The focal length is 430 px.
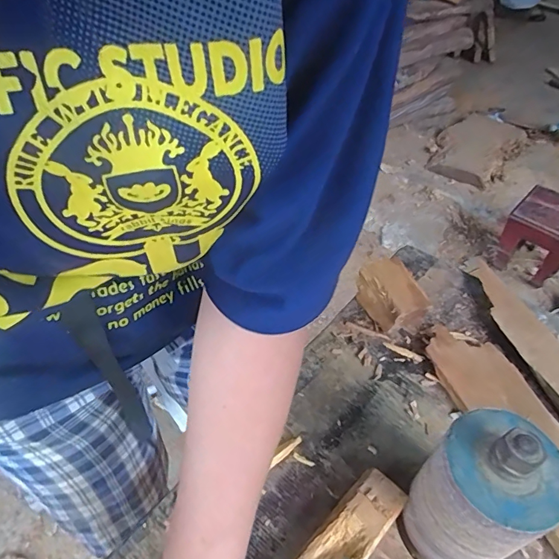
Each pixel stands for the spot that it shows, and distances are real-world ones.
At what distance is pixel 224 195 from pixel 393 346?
49.7 centimetres

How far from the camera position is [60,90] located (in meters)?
0.133

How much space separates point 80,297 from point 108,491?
0.310m

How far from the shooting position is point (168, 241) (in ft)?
0.643

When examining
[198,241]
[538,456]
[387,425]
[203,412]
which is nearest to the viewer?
[198,241]

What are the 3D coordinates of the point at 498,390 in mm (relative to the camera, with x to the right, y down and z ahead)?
(278, 141, 542)

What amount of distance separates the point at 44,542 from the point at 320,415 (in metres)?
0.895

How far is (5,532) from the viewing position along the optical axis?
1044 mm

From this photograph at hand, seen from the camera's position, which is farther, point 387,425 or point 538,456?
point 387,425

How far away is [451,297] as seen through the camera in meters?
0.696

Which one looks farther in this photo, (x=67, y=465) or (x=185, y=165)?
(x=67, y=465)

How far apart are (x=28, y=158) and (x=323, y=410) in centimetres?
47.4

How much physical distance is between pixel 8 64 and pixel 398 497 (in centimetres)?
47.3

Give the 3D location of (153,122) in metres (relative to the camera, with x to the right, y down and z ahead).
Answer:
(-0.041, -0.051, 0.144)

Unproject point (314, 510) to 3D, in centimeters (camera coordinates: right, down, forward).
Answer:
(3.8, 24.5, 45.8)

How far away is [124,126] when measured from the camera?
144 mm

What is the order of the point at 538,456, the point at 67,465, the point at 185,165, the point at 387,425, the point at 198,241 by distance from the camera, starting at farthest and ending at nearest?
the point at 387,425
the point at 67,465
the point at 538,456
the point at 198,241
the point at 185,165

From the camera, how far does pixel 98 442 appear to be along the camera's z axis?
0.463 m

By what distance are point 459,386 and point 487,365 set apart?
0.058 meters

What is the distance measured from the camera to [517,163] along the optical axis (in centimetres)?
215.6

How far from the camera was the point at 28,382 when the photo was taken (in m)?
0.347

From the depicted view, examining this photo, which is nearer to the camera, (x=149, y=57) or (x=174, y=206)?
(x=149, y=57)

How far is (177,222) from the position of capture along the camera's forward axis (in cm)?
18.2
